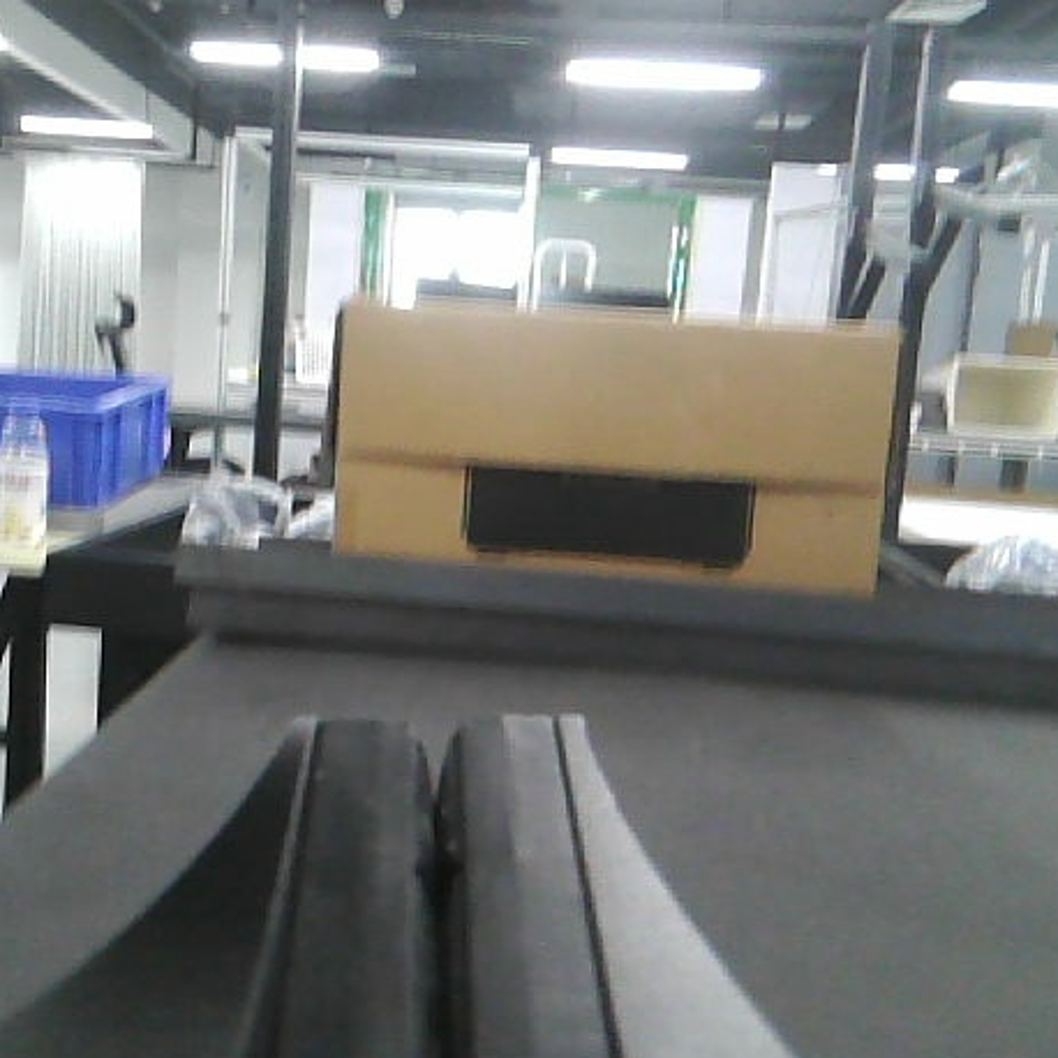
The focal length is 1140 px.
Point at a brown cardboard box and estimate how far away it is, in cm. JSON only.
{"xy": [768, 419], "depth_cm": 94.5}
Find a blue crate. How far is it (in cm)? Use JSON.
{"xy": [105, 419], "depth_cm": 162.8}
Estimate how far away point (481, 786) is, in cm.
10.1
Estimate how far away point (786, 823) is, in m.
0.665
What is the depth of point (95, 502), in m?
1.614
